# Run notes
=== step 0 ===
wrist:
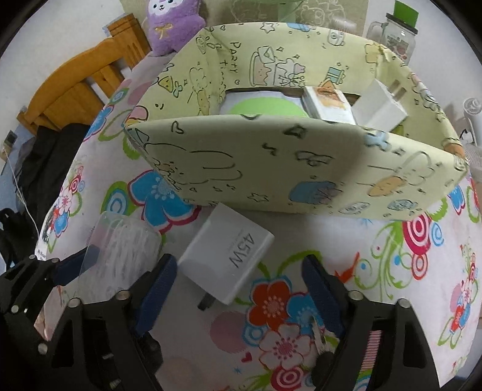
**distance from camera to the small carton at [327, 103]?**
Around 15.1 centimetres

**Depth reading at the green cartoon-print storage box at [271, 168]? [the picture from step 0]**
Around 8.2 centimetres

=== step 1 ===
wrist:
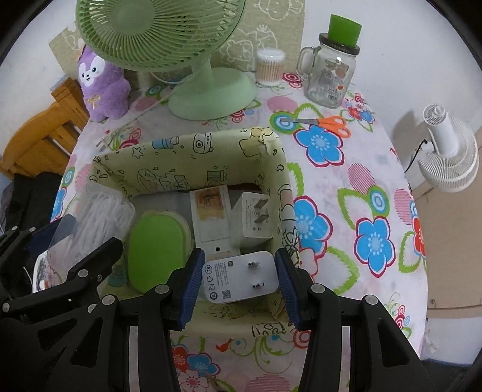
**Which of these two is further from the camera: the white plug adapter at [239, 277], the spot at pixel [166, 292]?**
The white plug adapter at [239, 277]

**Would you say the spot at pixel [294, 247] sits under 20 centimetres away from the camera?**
Yes

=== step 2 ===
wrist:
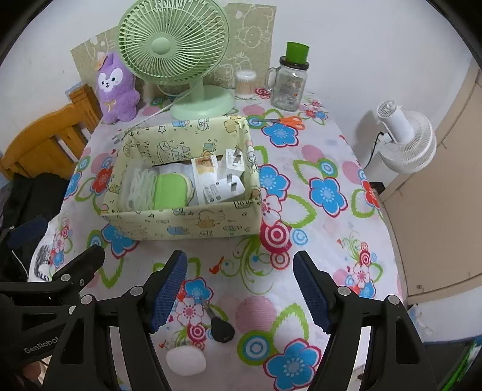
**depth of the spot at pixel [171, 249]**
Around 26.0 centimetres

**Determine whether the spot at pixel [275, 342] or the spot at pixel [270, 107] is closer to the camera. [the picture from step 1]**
The spot at pixel [275, 342]

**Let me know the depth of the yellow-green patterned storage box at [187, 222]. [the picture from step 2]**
Around 20.5 centimetres

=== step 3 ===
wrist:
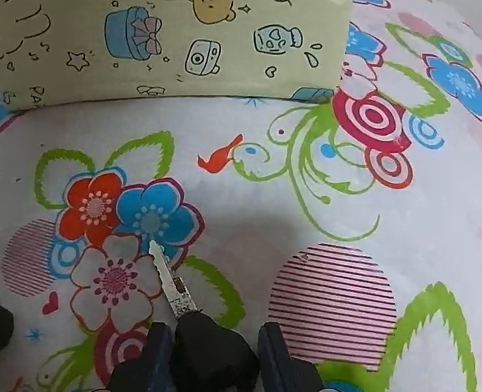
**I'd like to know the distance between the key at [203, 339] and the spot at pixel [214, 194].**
Around 6.7 centimetres

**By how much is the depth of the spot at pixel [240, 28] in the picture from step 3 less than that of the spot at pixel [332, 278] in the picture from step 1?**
3.8 centimetres

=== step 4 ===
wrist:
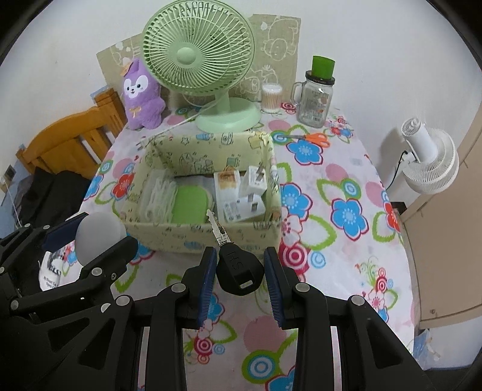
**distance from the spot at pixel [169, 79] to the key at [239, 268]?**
Around 34.9 centimetres

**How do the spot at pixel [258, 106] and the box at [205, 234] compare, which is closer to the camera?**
The box at [205, 234]

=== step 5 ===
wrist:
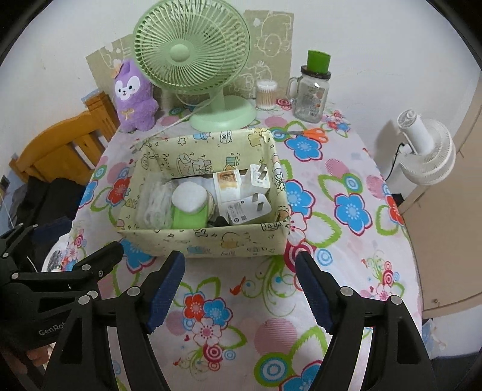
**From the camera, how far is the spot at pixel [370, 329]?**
Around 17.7 centimetres

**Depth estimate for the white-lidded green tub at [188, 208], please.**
Around 24.9 centimetres

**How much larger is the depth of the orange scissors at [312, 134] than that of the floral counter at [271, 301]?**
Around 16.6 centimetres

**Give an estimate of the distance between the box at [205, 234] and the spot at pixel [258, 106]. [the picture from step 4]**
Around 43.7 centimetres

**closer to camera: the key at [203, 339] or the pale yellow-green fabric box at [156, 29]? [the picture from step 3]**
The key

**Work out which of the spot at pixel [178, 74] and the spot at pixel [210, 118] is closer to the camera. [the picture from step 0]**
The spot at pixel [210, 118]

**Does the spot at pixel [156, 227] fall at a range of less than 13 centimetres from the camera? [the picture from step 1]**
No

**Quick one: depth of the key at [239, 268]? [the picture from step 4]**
Around 11.5 centimetres

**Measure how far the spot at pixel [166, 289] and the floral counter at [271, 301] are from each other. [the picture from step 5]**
Around 17.6 centimetres

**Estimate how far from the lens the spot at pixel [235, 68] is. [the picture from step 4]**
Around 25.5 centimetres

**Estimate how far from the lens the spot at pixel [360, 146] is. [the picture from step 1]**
Around 25.5 centimetres

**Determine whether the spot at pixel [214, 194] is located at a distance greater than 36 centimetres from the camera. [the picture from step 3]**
No

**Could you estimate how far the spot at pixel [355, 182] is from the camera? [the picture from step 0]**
Around 8.0 centimetres

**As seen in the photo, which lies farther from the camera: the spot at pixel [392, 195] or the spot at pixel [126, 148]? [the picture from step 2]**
The spot at pixel [392, 195]

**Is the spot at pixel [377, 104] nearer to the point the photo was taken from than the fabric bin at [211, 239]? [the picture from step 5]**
No

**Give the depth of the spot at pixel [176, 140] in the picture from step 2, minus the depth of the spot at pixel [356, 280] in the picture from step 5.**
5.1 centimetres

